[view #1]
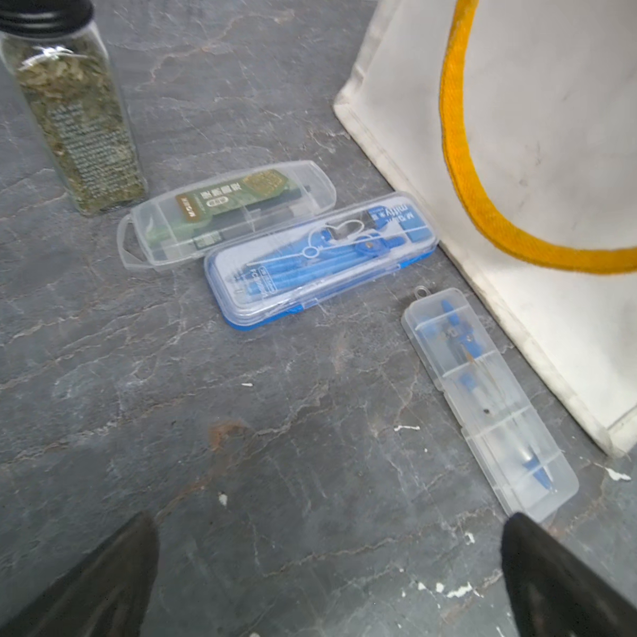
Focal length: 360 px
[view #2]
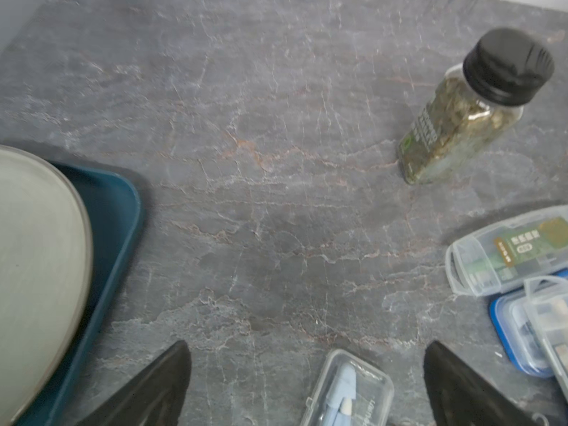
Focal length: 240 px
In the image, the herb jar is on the right.
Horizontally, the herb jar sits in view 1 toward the left.
